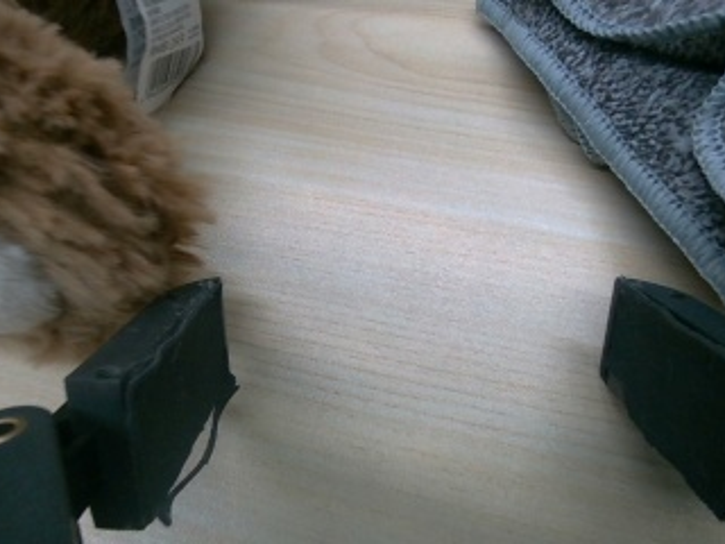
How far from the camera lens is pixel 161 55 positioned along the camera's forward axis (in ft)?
0.448

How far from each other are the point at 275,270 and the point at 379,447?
4.8cm

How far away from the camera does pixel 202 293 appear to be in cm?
8.2

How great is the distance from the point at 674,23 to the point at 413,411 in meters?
0.099

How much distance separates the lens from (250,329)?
0.113 meters

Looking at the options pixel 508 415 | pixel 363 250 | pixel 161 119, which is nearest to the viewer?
pixel 508 415

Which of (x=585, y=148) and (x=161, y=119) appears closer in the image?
(x=585, y=148)

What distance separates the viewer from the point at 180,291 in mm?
84

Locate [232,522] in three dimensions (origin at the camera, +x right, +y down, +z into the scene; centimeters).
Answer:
(-2.5, 4.8, 9.4)

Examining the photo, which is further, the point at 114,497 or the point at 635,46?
the point at 635,46

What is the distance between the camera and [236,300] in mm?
117

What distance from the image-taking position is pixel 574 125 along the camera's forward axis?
4.98 inches

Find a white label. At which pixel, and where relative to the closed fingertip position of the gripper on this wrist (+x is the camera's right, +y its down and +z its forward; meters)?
(164, 39), offset (-0.065, -0.070, 0.022)

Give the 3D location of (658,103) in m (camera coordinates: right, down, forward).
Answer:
(0.066, -0.038, 0.109)

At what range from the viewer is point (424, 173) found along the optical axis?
13.0 cm

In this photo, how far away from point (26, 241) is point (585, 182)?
0.393 ft

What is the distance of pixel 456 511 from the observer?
0.092 metres

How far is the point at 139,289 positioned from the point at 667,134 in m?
0.111
